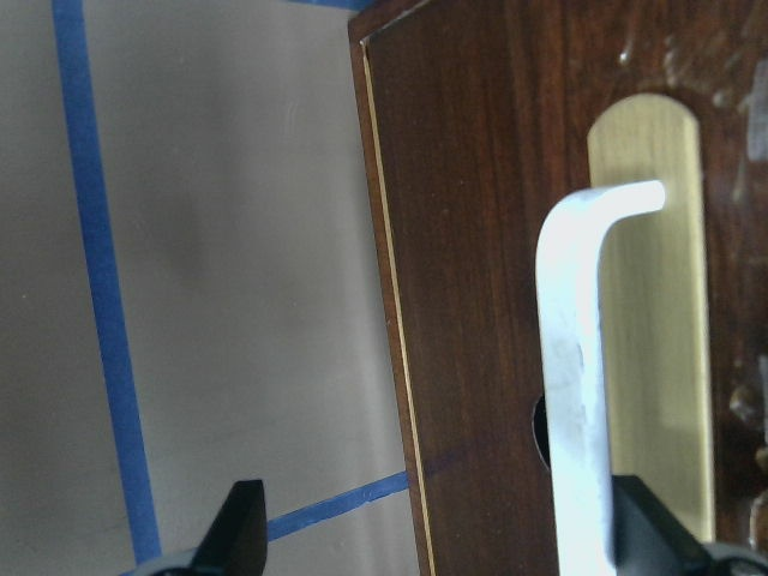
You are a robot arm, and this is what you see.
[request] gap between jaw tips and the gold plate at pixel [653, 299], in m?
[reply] 0.080 m from the fingertips.
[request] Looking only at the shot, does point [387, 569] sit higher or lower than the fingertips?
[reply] In the shot, point [387, 569] appears lower than the fingertips.
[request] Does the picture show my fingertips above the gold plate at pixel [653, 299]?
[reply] No.
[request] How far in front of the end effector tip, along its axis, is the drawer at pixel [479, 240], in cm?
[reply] Roughly 5.5 cm ahead of the tips.
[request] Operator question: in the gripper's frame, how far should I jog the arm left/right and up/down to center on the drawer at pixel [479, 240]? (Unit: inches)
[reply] Shift 0.8 in right and 2.8 in up.
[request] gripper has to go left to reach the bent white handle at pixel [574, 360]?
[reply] no
